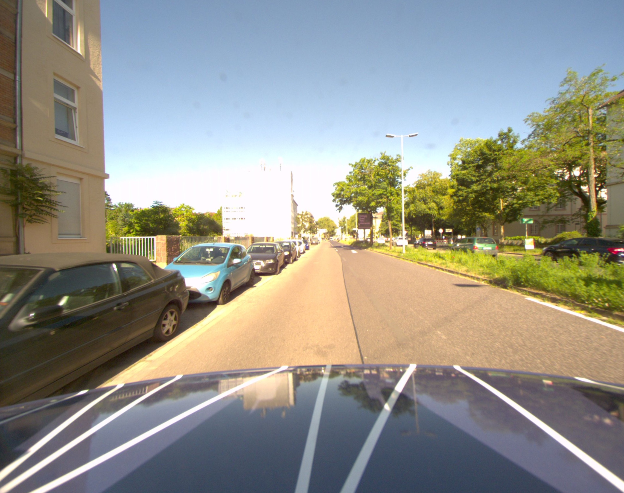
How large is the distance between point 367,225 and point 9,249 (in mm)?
37577

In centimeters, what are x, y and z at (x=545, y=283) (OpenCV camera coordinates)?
(539, 84, 534)

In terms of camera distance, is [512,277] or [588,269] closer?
[512,277]

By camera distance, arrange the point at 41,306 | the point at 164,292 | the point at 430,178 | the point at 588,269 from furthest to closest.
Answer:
the point at 430,178
the point at 588,269
the point at 164,292
the point at 41,306

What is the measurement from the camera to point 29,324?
250 centimetres

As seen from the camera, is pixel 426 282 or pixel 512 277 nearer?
pixel 512 277

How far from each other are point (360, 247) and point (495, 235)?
2310 cm

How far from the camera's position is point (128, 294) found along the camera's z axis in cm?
355

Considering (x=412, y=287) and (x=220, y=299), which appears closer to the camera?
(x=220, y=299)

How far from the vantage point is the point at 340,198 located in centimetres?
3210

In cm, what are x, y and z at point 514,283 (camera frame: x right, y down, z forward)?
(527, 96, 608)

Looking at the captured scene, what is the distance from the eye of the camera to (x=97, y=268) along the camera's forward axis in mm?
3459

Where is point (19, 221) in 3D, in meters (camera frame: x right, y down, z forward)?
(-9.07, -0.78, 8.47)

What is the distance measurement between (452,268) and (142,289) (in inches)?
409

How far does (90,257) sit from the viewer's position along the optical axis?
11149 mm

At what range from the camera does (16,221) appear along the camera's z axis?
868 centimetres

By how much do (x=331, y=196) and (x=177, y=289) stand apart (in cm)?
2874

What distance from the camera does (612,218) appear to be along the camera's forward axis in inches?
835

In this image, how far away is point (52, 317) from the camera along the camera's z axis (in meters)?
2.67

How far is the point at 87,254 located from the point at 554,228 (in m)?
51.9

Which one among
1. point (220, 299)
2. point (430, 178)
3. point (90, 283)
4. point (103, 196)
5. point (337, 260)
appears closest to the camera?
point (90, 283)

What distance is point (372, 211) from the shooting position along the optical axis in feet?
91.7

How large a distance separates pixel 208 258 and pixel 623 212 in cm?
3381
